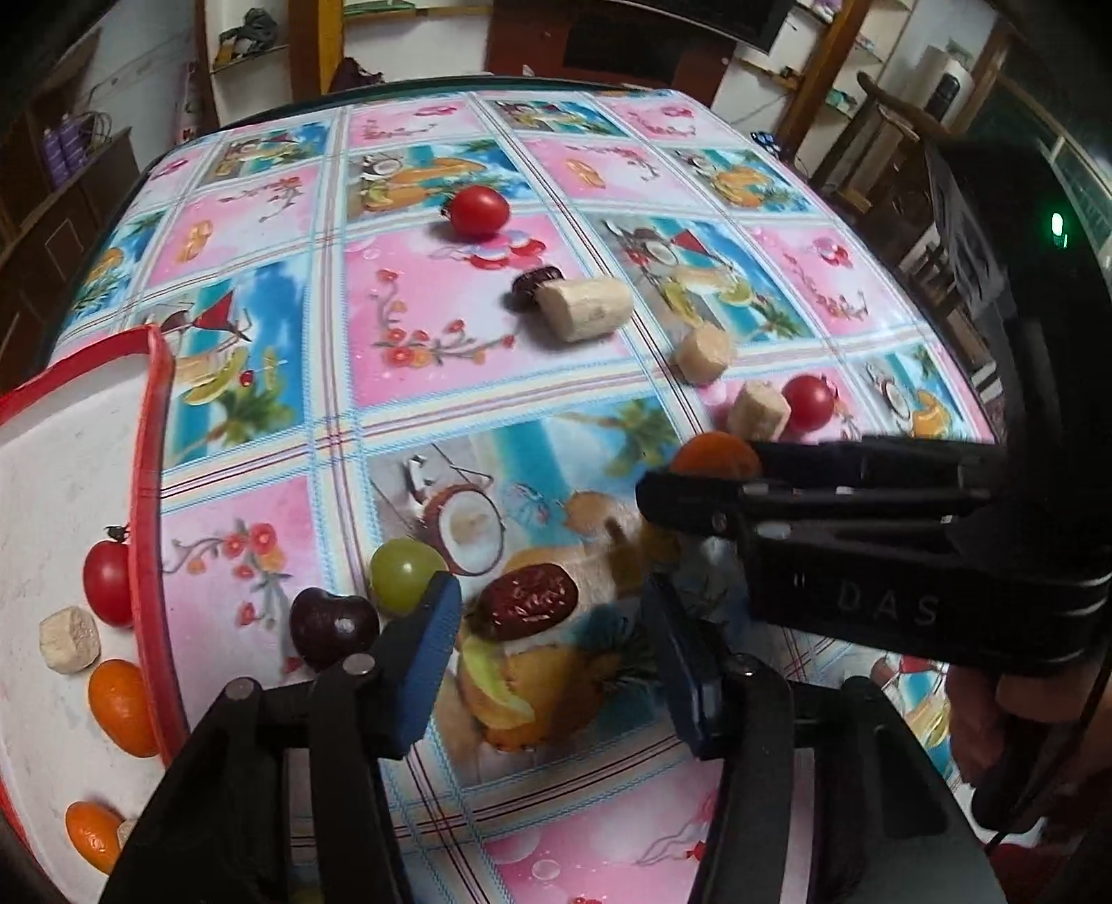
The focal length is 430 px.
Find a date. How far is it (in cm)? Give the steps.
Pixel: (527, 601)
Endpoints: (481, 621), (573, 580)
Size in the image = √((573 - 481)² + (621 - 580)²) = 101 px
Physical size ≈ 3.1 cm
Depth = focal length · physical size / size in the image = 430 · 3.1 / 101 = 13.2 cm
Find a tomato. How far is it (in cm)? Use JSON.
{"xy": [477, 211], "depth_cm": 19.7}
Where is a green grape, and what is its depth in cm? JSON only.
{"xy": [403, 566], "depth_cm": 12.1}
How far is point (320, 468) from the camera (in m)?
0.146
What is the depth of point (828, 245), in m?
0.293
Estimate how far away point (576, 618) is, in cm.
14.0
